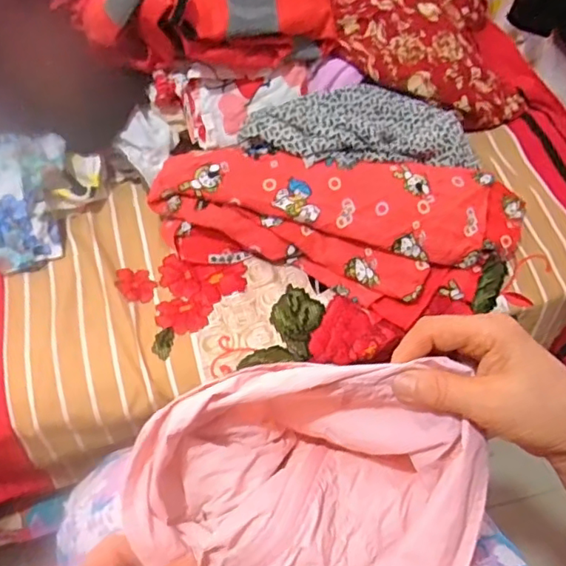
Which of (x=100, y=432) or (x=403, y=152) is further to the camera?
(x=403, y=152)

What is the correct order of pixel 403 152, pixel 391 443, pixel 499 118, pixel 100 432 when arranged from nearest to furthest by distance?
pixel 391 443 < pixel 100 432 < pixel 403 152 < pixel 499 118

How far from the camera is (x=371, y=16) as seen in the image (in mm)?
648

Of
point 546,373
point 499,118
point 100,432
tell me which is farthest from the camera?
point 499,118

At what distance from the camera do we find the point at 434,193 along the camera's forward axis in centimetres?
57.0

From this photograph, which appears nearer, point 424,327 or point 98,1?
point 424,327

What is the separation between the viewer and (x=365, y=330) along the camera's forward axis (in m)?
0.549

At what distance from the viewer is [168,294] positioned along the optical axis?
1.801ft

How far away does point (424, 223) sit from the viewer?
0.557 meters

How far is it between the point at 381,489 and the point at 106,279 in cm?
32.2

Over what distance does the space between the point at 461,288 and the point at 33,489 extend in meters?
0.482

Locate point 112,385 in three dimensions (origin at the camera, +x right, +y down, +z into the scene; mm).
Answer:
(-153, 91, 507)

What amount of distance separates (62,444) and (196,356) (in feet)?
0.475

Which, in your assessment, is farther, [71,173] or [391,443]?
[71,173]

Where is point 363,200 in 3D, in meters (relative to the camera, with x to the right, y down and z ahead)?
(0.079, -0.080, 0.564)

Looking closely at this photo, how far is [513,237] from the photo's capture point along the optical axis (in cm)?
59.6

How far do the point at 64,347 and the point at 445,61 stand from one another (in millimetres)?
499

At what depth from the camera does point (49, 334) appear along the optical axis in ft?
1.711

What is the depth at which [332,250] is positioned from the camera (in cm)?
57.0

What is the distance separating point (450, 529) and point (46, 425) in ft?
1.135

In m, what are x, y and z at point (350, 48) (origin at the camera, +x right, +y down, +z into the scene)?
(0.071, -0.247, 0.626)

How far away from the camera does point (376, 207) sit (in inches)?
22.07

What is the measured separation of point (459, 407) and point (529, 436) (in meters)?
0.040
